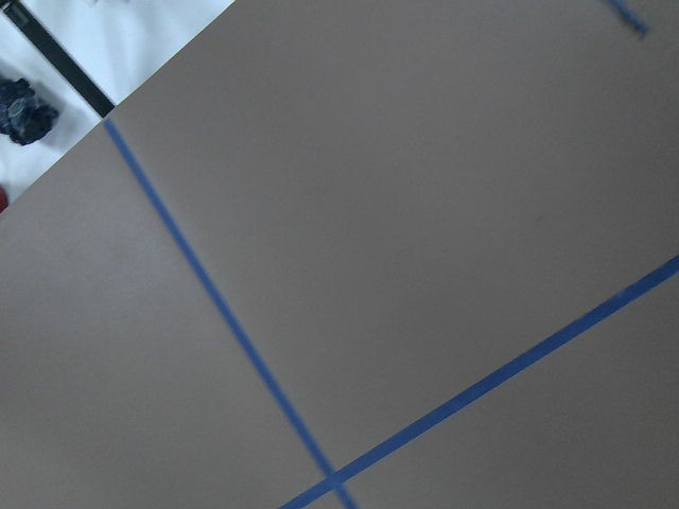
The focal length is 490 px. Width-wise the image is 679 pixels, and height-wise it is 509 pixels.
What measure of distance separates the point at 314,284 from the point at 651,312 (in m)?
0.249

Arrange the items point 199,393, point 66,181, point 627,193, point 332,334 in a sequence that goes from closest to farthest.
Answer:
point 627,193, point 332,334, point 199,393, point 66,181

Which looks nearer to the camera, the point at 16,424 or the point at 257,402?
the point at 257,402

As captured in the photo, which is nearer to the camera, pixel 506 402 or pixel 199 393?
pixel 506 402

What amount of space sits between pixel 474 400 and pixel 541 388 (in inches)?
1.91

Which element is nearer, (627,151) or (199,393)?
(627,151)

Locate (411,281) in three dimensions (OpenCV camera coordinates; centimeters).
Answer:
(5.6, 1.9, 39.0)

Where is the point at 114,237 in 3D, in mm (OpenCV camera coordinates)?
(-215, -19, 471)

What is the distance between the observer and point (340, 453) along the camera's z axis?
39.8 centimetres

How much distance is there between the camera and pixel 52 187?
495 millimetres

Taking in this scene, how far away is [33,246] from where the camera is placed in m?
0.498

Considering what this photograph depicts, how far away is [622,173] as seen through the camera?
0.353 meters

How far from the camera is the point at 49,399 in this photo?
48.3 centimetres

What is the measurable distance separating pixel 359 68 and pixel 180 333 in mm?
279

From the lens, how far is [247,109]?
1.440 ft

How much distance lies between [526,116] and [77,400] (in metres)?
0.473

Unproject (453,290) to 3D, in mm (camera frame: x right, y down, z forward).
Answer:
(88, 25, 381)

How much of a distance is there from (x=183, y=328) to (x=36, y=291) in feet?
0.566

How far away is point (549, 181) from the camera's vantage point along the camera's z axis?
0.366 meters

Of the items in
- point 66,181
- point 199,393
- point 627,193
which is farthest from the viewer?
point 66,181

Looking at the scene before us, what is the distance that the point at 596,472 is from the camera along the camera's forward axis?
0.346 m

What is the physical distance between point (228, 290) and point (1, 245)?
26.8 centimetres

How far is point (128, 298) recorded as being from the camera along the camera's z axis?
0.463 m
